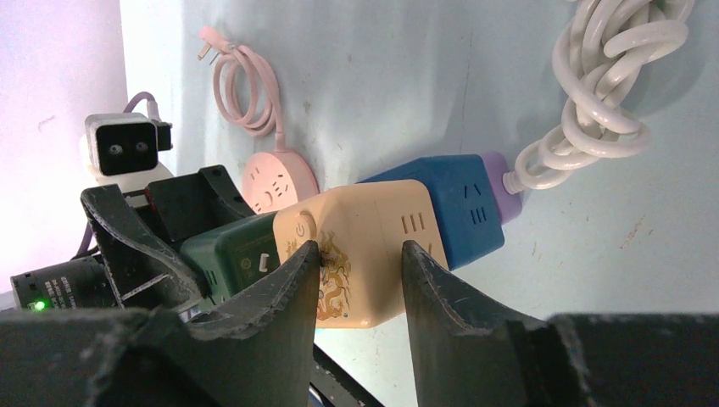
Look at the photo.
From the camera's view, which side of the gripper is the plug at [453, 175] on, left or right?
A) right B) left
A
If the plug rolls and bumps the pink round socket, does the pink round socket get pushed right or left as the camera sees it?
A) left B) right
A
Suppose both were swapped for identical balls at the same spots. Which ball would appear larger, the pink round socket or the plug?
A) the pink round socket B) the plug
B
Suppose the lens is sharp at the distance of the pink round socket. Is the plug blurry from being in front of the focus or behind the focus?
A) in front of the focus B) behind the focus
A
